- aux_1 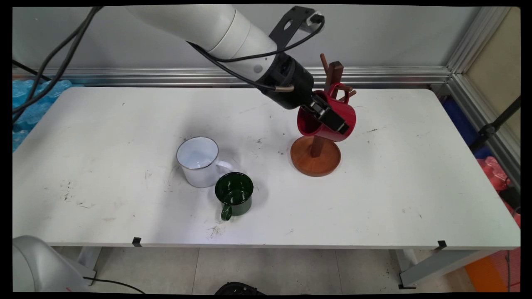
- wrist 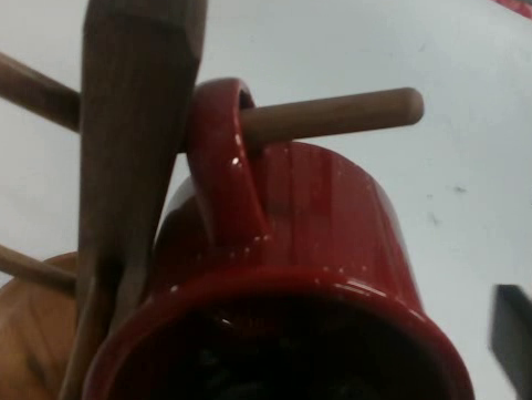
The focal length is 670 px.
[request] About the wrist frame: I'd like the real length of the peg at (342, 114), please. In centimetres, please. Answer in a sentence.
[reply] It's 4.1cm long.
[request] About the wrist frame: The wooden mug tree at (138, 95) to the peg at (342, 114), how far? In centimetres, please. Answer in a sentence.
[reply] The distance is about 4.4cm.
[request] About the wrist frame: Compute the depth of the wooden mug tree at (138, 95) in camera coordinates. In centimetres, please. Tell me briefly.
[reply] Looks like 13.8cm.
